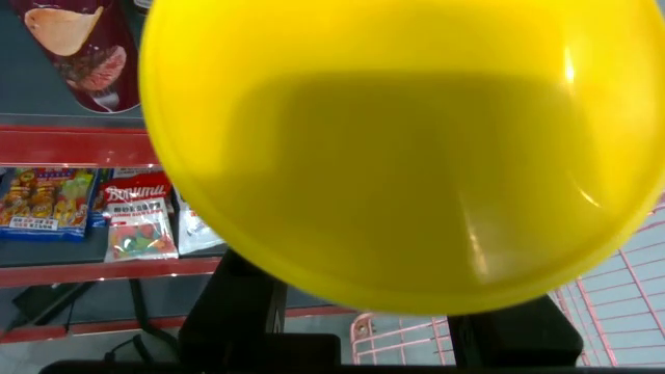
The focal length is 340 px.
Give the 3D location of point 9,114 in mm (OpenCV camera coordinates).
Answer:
(-278, -67, 288)

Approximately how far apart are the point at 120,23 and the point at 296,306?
0.920 metres

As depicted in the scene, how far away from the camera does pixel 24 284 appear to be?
0.632 metres

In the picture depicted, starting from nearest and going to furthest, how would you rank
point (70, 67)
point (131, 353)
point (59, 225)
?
point (70, 67)
point (59, 225)
point (131, 353)

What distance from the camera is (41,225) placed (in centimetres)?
61.5

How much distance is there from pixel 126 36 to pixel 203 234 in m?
0.473

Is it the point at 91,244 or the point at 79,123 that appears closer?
the point at 79,123

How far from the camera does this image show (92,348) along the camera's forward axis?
944 mm

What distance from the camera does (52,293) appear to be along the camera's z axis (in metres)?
0.910

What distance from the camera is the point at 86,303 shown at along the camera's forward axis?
948mm

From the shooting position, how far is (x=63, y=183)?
25.71 inches

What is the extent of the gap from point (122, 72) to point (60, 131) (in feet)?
0.267

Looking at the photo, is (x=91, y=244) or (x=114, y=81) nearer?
(x=114, y=81)

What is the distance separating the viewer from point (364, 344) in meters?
1.072

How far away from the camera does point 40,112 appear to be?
0.293 meters

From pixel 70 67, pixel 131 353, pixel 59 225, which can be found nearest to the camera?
pixel 70 67

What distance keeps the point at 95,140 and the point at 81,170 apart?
471 mm

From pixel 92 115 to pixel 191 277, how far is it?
0.818 metres

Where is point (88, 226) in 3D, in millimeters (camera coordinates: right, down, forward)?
(-472, 66, 648)

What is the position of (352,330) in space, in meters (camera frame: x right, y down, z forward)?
(0.056, 0.423, 1.039)

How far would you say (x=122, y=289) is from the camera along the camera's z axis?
978mm

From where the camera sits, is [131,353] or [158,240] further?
[131,353]

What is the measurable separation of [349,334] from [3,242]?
2.984 feet
